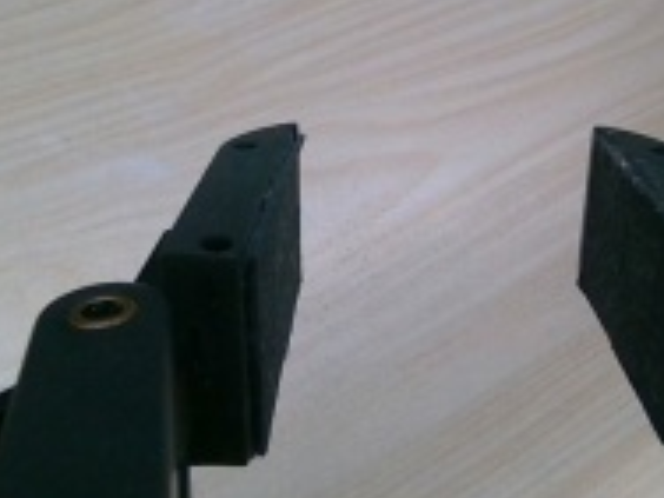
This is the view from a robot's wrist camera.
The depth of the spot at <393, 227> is 24 centimeters.
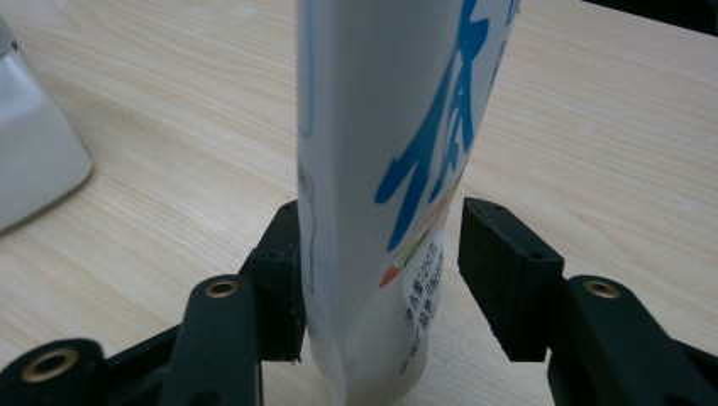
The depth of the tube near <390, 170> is 5 centimeters.
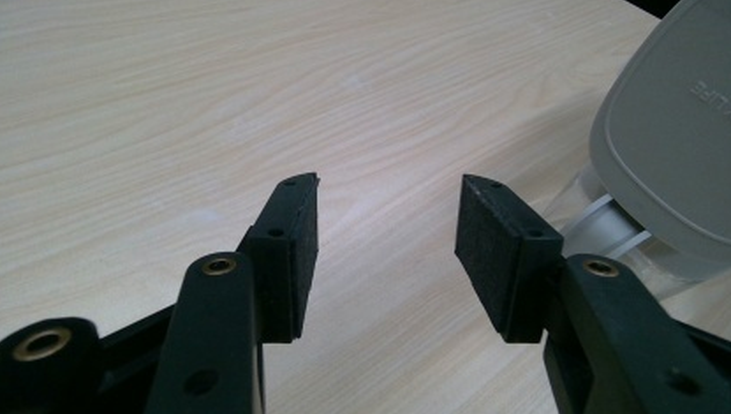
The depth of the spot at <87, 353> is 6 centimeters.
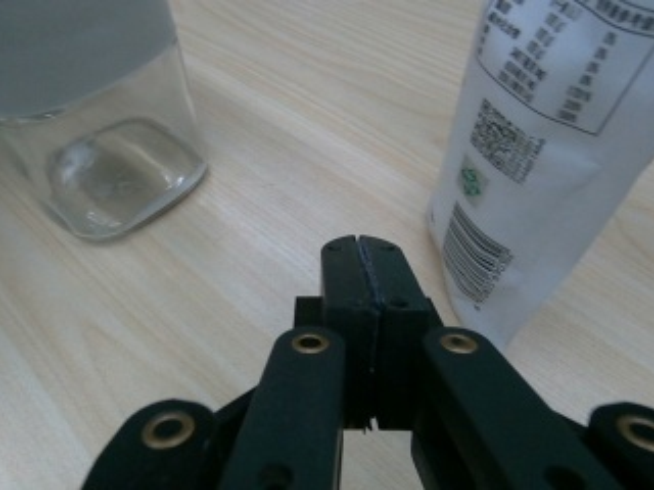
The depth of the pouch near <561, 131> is 10 centimeters.
